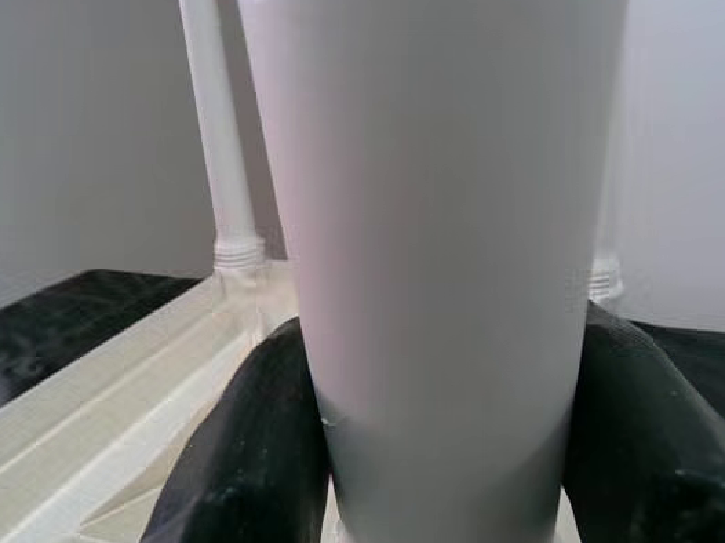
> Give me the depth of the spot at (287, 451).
The spot at (287, 451) is at a depth of 6.0 centimeters.
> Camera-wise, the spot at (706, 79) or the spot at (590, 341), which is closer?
In this photo, of the spot at (706, 79) and the spot at (590, 341), the one closer to the camera is the spot at (590, 341).
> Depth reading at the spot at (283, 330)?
The spot at (283, 330) has a depth from the camera of 8.0 centimeters.
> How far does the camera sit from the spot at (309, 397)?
Looking through the camera, the spot at (309, 397) is about 6.9 centimeters away.
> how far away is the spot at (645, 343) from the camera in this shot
The spot at (645, 343) is at a depth of 6.9 centimeters.
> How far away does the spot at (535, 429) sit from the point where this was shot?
The spot at (535, 429) is at a depth of 6.4 centimeters.
